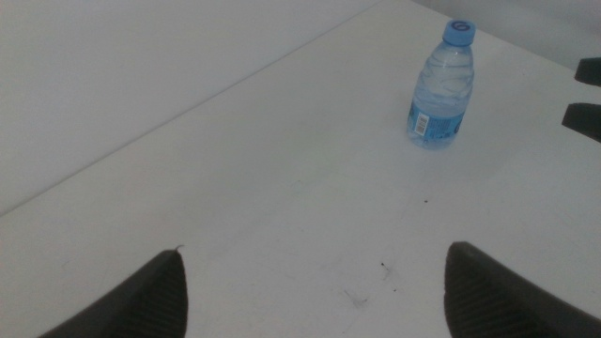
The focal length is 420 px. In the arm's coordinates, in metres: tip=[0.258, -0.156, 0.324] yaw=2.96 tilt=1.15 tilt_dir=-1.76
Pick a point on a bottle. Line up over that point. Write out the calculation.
Bottle: pixel (440, 86)
Where the gripper would land: below the image
Offset right in the image ≈ 0.159 m
Offset up in the image ≈ 0.341 m
Image right, in the arm's axes = (cos(yaw), sin(yaw)) = (cos(2.96), sin(2.96)) = (-0.984, 0.181)
Image up, in the arm's axes = (-sin(yaw), cos(yaw)) = (-0.181, -0.984)
Move = offset right · image right + offset up · image up = 0.159 · (-0.984, 0.181) + 0.341 · (-0.181, -0.984) = (-0.218, -0.307) m
Target = tip + move = (0.258, -0.156) + (-0.218, -0.307) = (0.040, -0.463) m
Distance to move = √((-0.218)² + (-0.307)²) = 0.377 m
Lined up before moving (within 0.02 m)? 0.377 ≥ 0.02, so no
